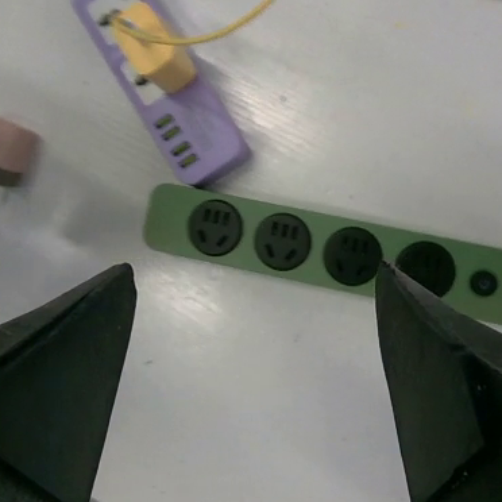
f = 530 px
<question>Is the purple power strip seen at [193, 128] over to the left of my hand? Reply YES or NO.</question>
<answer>YES</answer>
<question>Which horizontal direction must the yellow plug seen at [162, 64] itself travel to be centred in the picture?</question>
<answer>right</answer>
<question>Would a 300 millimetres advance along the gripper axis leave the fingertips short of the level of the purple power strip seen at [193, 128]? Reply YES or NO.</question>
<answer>NO</answer>
